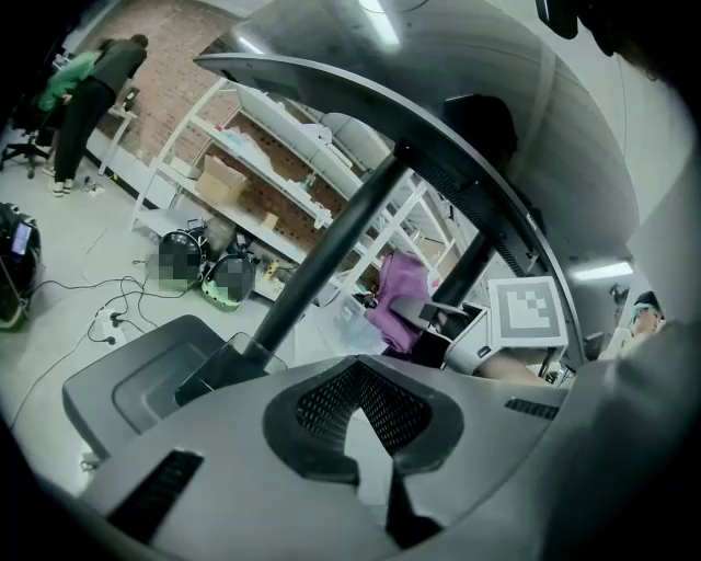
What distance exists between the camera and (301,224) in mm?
1915

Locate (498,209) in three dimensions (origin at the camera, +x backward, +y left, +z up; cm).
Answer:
(-13.3, -15.4, 7.0)

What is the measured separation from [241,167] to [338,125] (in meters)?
1.107

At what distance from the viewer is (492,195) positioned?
0.418 ft

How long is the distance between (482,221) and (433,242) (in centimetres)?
253.1

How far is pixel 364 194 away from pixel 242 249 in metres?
1.232

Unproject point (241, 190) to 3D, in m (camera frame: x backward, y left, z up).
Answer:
(-1.120, 0.917, 0.710)

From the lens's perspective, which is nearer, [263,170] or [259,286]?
[263,170]

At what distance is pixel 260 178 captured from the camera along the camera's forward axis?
1.506m

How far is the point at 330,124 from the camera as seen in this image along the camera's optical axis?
137.4 centimetres

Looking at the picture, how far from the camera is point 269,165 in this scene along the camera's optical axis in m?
1.127

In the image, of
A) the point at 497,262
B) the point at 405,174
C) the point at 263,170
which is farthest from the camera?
the point at 497,262

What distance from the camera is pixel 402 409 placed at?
0.216 ft

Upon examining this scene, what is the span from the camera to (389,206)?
2244 mm

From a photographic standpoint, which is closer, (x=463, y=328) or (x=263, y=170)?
(x=463, y=328)

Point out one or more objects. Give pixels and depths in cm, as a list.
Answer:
- cloth [398,290]: 22.5 cm
- slanting post [338,241]: 23.0 cm

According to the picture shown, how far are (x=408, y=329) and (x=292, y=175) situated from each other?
2.018 meters

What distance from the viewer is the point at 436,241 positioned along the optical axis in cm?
235.1
